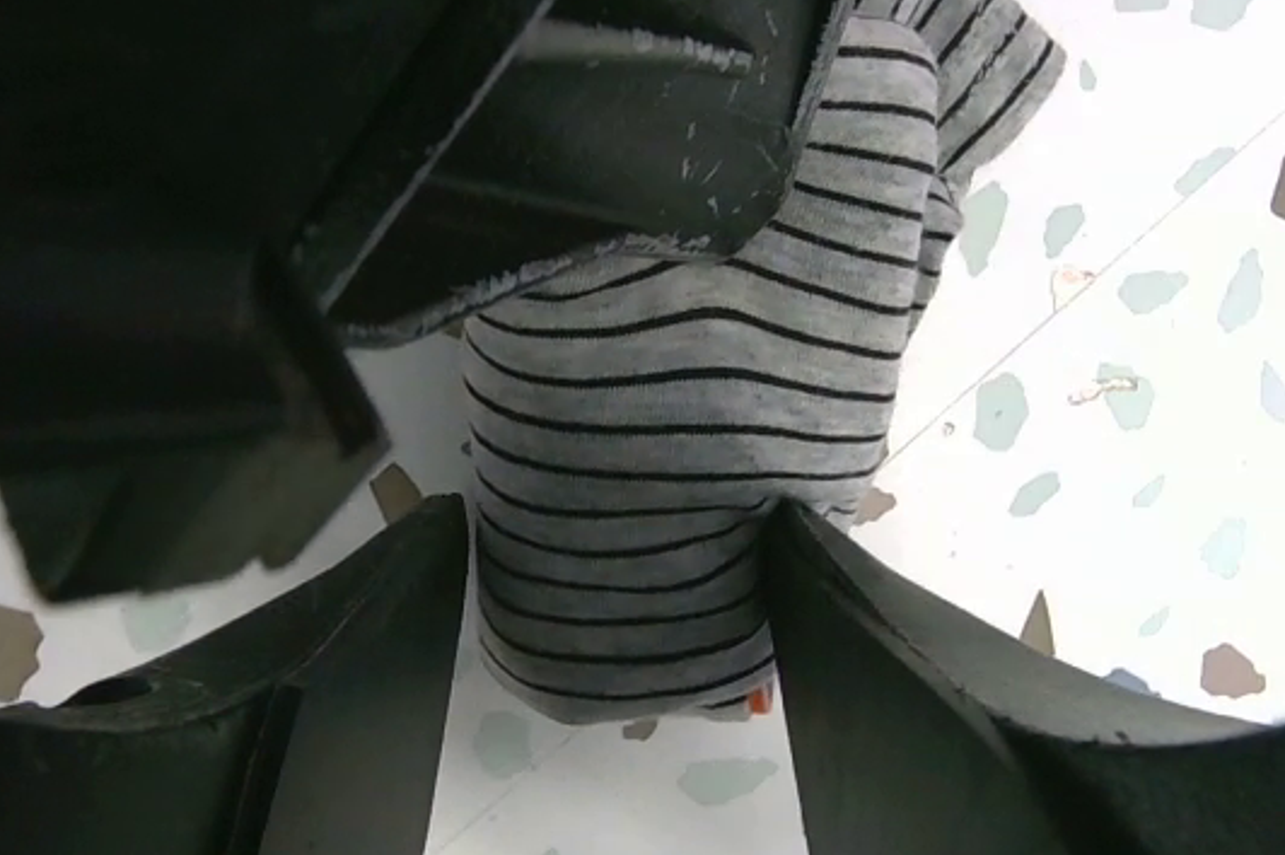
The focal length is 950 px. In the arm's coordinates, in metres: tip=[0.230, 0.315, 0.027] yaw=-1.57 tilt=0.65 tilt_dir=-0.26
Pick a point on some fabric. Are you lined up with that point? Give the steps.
Fabric: at (655, 399)
Spot straight below the gripper: (609, 515)
Offset right in the picture ≈ 0.002 m
Offset up in the picture ≈ 0.024 m
Picture right, in the arm's axes = (cos(yaw), sin(yaw)) = (cos(-1.57), sin(-1.57)) = (0.001, -1.000)
Picture up, in the arm's axes = (-sin(yaw), cos(yaw)) = (1.000, 0.001)
Move = offset right × picture right + offset up × picture up = 0.002 × (0.001, -1.000) + 0.024 × (1.000, 0.001) = (0.024, -0.002) m
Goal = tip + move = (0.230, 0.315) + (0.024, -0.002) = (0.254, 0.313) m
Distance to move = √(0.024² + (-0.002)²) = 0.024 m
Lined up (within 0.02 m)? 0.024 ≥ 0.02, so no
